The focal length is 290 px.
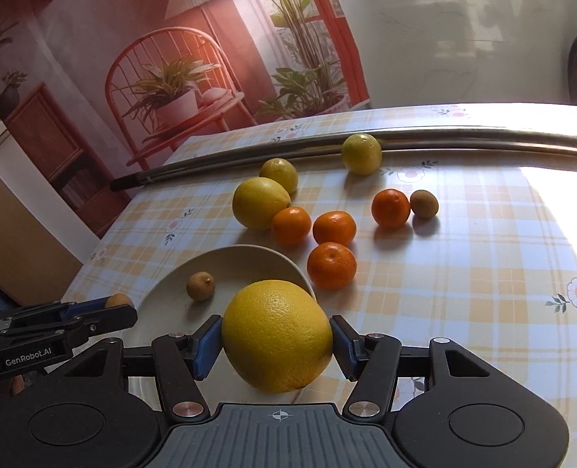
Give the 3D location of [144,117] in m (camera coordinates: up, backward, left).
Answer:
(0.390, -0.849, 0.464)

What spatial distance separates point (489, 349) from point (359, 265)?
13.1 centimetres

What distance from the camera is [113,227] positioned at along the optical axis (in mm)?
499

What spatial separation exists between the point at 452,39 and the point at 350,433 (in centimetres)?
144.8

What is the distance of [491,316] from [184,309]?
274 millimetres

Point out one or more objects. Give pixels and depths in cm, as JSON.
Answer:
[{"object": "loose kiwi", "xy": [424, 203], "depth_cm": 24.7}, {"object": "plate", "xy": [226, 252], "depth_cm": 28.5}, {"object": "large yellow citrus", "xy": [279, 336], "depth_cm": 10.8}]

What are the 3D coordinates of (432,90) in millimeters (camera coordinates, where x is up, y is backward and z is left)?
(677, -1162, -672)

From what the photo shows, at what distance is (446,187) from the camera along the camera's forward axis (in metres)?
0.28

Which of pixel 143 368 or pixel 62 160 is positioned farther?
pixel 62 160

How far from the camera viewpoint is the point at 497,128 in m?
0.27

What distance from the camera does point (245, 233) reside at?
338 millimetres

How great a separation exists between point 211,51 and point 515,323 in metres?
1.02

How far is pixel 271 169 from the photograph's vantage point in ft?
1.10

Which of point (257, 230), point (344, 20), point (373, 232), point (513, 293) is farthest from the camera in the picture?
point (344, 20)

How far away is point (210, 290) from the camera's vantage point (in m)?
0.27

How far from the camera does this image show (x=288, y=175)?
33.7cm

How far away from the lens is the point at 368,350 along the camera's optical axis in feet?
0.31

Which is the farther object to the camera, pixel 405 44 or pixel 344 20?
pixel 405 44
